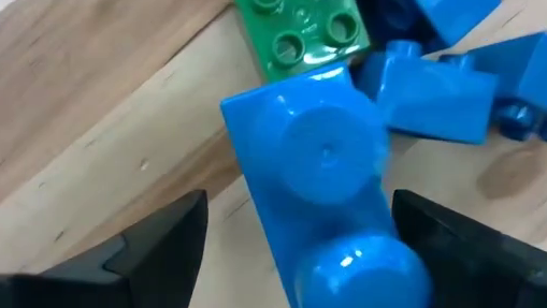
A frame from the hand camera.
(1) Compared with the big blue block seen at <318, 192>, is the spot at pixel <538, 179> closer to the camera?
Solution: no
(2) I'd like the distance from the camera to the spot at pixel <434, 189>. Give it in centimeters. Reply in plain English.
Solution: In this image, the depth of the spot at pixel <434, 189> is roughly 12.4 cm.
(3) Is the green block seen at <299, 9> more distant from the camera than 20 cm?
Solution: no
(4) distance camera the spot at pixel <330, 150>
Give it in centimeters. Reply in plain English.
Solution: Relative to the camera, the spot at pixel <330, 150> sits at a depth of 6.5 cm.
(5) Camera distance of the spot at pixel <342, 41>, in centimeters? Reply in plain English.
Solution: Judging by eye, the spot at pixel <342, 41> is 8.8 cm from the camera.
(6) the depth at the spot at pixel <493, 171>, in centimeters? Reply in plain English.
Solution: The spot at pixel <493, 171> lies at roughly 12.5 cm from the camera.
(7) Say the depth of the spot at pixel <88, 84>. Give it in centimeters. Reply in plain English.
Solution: In camera coordinates, the spot at pixel <88, 84> has a depth of 10.8 cm.
